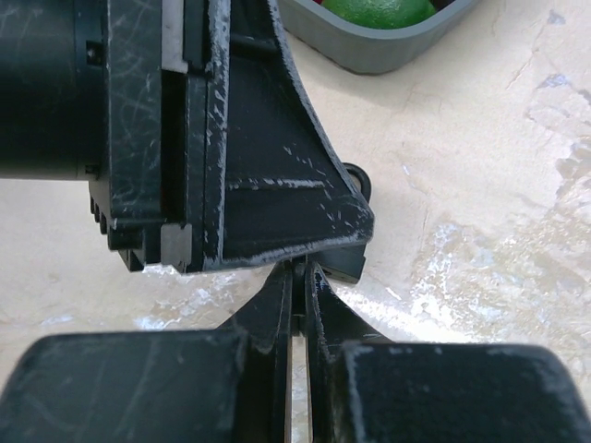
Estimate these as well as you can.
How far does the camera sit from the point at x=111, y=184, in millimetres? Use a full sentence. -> Seen from the camera, the point at x=111, y=184 lies at a depth of 74 mm.
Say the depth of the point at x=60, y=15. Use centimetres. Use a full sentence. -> The range from the camera to the point at x=60, y=15 is 7.2 cm.
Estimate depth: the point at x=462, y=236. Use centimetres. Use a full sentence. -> The z-distance from the camera to the point at x=462, y=236 is 27.3 cm.
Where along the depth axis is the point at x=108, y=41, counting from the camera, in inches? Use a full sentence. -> From the lens, the point at x=108, y=41 is about 2.7 in away.
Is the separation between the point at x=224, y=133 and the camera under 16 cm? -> Yes
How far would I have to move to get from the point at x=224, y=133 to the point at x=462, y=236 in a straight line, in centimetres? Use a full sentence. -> The segment joining the point at x=224, y=133 and the point at x=462, y=236 has a length of 23.2 cm.
